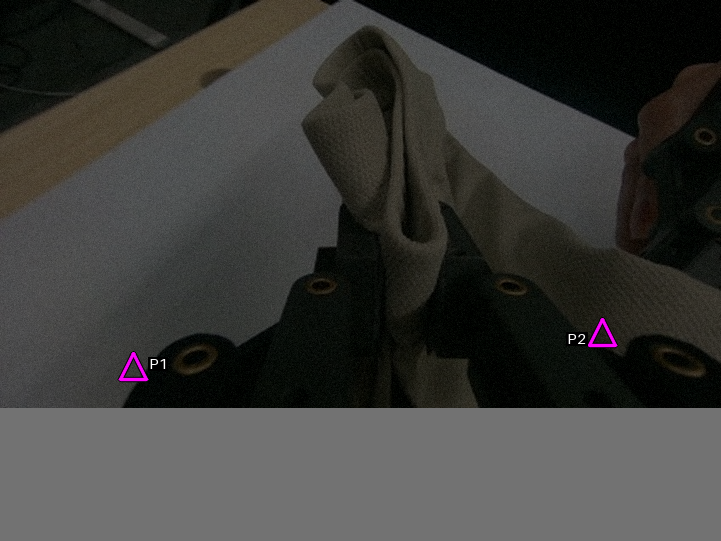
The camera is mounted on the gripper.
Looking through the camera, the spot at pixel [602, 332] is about 3.3 in away.
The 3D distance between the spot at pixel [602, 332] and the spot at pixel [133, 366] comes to 10.1 in.
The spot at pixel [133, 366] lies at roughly 9.1 in from the camera.
